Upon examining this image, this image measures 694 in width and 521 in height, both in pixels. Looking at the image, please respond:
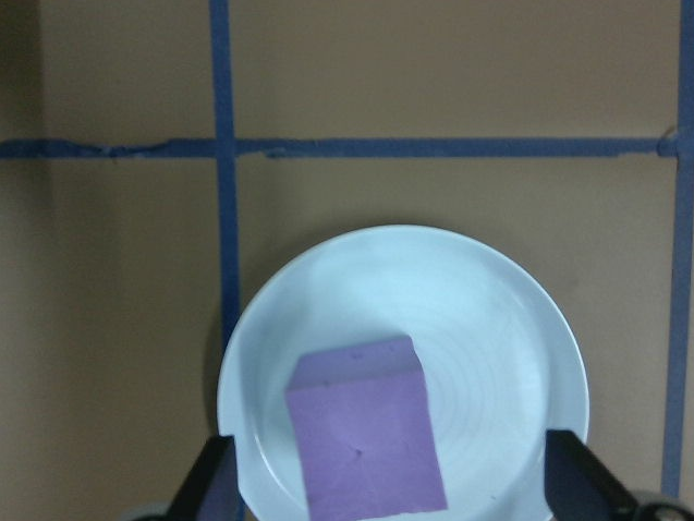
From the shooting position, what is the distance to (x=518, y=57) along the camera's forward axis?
0.839ft

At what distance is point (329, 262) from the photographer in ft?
0.837

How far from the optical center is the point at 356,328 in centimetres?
26.1

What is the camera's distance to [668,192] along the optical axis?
0.257 metres

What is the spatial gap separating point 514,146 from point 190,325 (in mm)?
195

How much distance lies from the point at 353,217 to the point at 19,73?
19.1 centimetres

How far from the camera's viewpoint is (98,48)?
26.1 cm

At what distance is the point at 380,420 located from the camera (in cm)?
20.9

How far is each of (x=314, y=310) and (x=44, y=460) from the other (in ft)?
0.577

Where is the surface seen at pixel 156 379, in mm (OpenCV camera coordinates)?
(-103, 65, 274)

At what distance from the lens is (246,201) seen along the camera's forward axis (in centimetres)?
26.5

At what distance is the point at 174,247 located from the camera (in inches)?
10.54

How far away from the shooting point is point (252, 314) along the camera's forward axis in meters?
0.251

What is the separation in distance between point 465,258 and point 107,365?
0.654ft

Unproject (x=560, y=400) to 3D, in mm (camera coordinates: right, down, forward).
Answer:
(110, 72, 258)

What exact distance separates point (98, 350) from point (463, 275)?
199mm

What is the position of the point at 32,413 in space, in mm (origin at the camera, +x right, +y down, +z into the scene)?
(-174, 85, 279)

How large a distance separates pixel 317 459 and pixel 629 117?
0.738 feet
